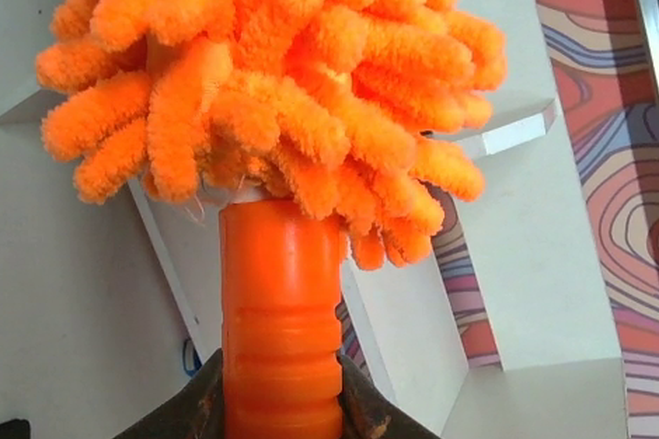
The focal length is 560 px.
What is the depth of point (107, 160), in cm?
9.0
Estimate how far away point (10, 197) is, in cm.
41.8
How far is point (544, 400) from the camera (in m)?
0.381
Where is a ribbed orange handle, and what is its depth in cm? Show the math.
Pixel: (281, 255)
Endpoints: (226, 415), (341, 413)
Span in the image = sqrt((341 - 226)^2 + (415 - 413)^2) = 115 px
True span: about 2.2 cm
Depth = focal length * true span / span in the image = 560 * 2.2 / 115 = 10.7 cm
